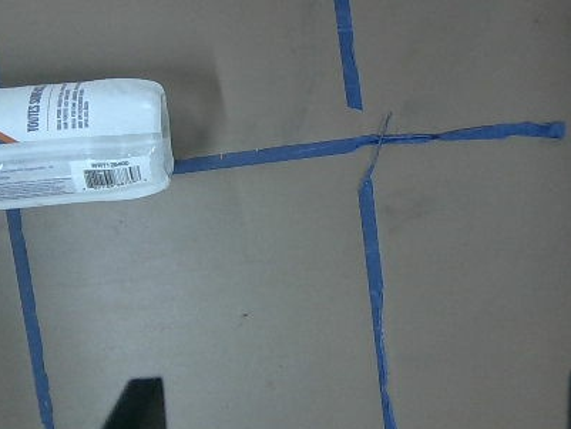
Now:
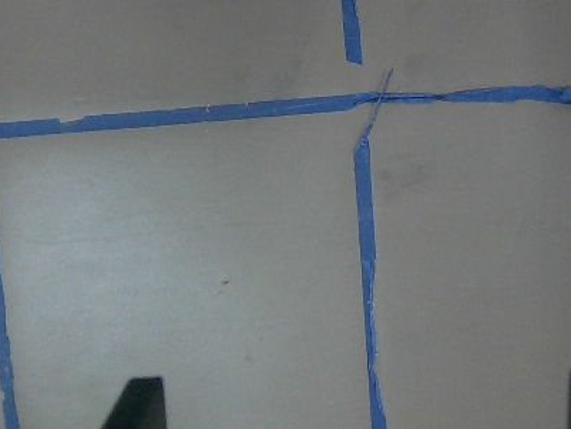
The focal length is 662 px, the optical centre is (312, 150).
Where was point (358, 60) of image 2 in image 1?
[358, 106]
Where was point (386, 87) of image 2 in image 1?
[385, 130]
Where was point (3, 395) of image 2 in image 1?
[44, 428]
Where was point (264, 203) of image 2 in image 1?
[277, 241]
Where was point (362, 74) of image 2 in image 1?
[363, 119]
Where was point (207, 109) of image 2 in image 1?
[220, 156]
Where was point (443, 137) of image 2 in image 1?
[440, 173]
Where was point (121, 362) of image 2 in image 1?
hidden
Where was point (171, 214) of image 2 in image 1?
[192, 255]
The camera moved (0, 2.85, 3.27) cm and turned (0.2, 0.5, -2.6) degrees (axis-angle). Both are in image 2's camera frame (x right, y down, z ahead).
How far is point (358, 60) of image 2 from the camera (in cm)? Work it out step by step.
Match in image 1: (358, 106)
Lens distortion: small
Corrected for the turn = (358, 106) rotated by (-0.2, -0.5, 2.6) degrees = (354, 110)
Disparity in y = 110 - 60 = 50 px
Pixels from centre = 110 - 150 = -40 px
Depth = (focal length · move down - pixels from centre · move ahead) / disparity = (662 · 2.85 - (-40) · 3.27) / 50 = (1886.7 - (-130.8)) / 50 = 2017.5 / 50 = 40.4 cm
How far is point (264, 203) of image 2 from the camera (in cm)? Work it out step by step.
Match in image 1: (277, 241)
Lens distortion: small
Corrected for the turn = (277, 241) rotated by (-0.2, -0.5, 2.6) degrees = (267, 242)
Disparity in y = 242 - 203 = 39 px
Pixels from centre = 242 - 150 = 92 px
Depth = (focal length · move down - pixels from centre · move ahead) / disparity = (662 · 2.85 - 92 · 3.27) / 39 = (1886.7 - 300.84) / 39 = 1585.86 / 39 = 40.7 cm
